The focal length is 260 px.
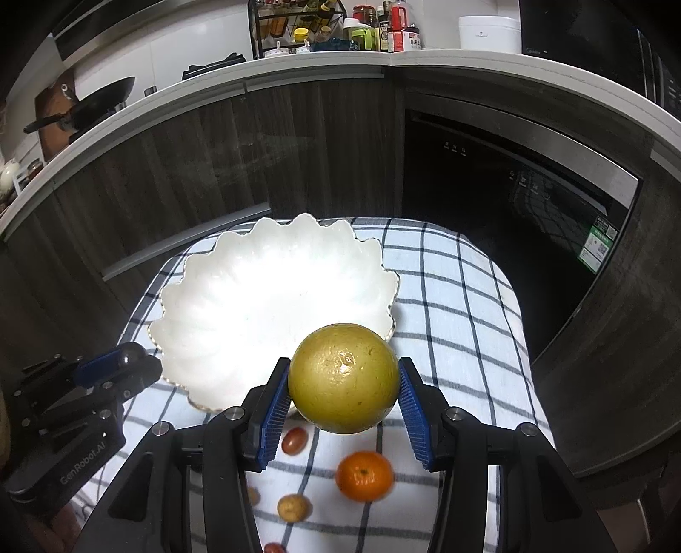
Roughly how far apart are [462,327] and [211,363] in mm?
295

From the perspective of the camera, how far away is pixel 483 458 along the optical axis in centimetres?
4.9

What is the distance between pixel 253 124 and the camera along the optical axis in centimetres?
50.0

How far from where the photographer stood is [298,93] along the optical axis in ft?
1.587

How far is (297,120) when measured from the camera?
53.2cm

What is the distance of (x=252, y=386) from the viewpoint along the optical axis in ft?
0.825

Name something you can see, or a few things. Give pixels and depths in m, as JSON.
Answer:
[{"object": "yellow-green citrus", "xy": [343, 375], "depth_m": 0.086}]

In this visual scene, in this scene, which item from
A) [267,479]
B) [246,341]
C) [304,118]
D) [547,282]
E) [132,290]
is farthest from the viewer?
[132,290]

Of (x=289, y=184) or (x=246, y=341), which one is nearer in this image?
(x=246, y=341)

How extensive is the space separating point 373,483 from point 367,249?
24.7 cm

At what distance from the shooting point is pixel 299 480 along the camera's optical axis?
18.7cm

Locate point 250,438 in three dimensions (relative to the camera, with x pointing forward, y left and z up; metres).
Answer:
(0.062, 0.026, -0.041)

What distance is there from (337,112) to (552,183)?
0.520 m

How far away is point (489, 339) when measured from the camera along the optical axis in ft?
0.876

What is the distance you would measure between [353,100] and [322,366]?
2.266 ft

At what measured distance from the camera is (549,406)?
1.339 feet

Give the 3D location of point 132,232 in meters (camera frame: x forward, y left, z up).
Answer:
(0.525, 0.573, 0.166)

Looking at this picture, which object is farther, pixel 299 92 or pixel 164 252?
pixel 164 252
